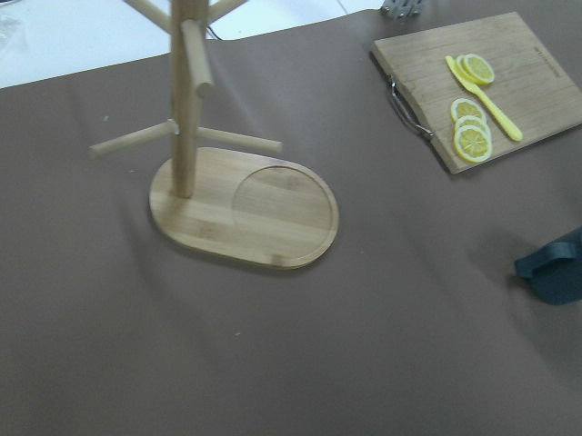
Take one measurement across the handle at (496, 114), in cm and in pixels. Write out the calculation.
True size ≈ 9.6 cm
Opposite edges: (475, 92), (520, 139)
Size in the image = √((520 - 475)² + (139 - 92)²) = 65 px
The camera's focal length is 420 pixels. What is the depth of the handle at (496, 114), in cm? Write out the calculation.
Depth = focal length · true size / size in the image = 420 · 9.6 / 65 = 62.0 cm
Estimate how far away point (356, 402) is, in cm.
43.1
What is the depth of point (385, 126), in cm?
59.8
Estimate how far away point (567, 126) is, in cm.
66.9
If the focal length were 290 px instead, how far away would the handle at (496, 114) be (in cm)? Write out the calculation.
Depth = focal length · true size / size in the image = 290 · 9.6 / 65 = 42.8 cm
